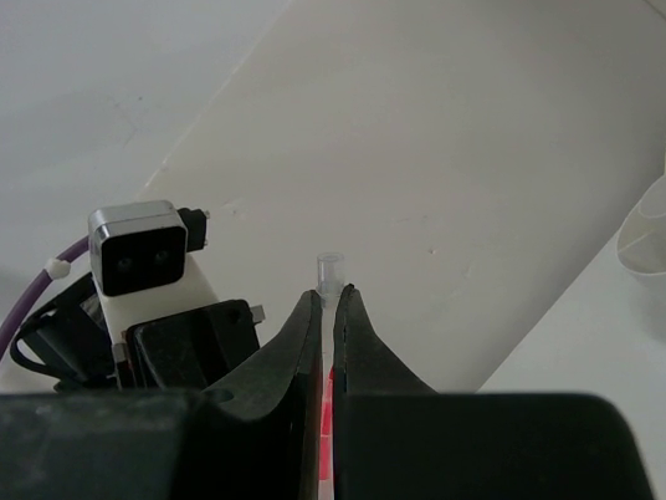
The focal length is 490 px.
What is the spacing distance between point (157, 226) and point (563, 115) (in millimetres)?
626

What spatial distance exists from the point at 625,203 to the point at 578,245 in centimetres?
9.0

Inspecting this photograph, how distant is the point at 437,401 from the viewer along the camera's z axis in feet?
0.109

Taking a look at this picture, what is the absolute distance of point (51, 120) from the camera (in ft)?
2.341

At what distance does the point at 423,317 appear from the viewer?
0.714 meters

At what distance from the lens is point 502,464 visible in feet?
0.100

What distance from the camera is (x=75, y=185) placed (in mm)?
723

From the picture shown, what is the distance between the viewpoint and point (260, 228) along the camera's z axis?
711mm

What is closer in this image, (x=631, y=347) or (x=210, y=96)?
(x=631, y=347)

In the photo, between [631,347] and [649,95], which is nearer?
[631,347]

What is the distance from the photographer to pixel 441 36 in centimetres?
67.1

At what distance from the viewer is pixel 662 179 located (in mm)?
424

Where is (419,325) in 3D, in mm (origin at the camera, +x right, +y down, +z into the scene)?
(126, 109, 716)

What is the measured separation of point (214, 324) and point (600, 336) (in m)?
0.469

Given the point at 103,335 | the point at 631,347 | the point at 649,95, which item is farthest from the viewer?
the point at 649,95

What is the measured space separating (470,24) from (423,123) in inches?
6.01

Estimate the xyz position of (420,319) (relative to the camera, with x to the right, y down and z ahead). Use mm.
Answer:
(128, 100, 715)

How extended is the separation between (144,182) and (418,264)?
0.413 m

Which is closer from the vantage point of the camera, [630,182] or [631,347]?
[631,347]

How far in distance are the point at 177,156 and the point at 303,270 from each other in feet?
0.801

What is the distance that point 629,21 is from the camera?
0.658 meters

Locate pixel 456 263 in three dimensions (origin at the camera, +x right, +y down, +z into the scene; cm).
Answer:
(17.9, 1.9, 70.4)

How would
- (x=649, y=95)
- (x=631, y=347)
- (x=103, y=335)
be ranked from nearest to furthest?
(x=103, y=335) → (x=631, y=347) → (x=649, y=95)
